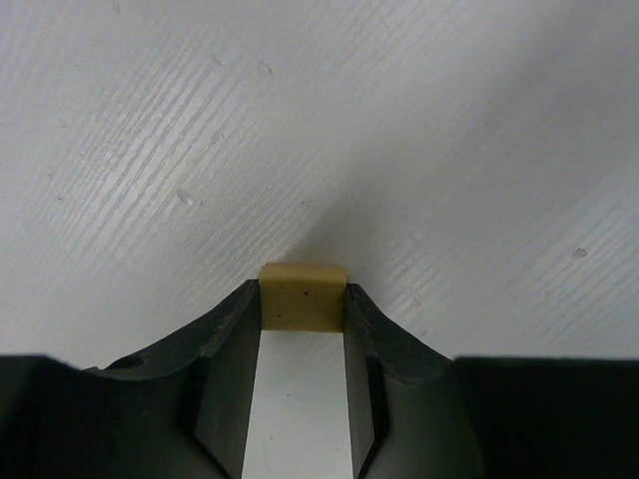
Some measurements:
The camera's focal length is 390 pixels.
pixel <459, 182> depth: 0.13m.
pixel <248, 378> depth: 0.12m.
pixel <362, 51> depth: 0.12m.
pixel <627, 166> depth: 0.13m.
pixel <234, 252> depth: 0.15m.
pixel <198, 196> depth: 0.14m.
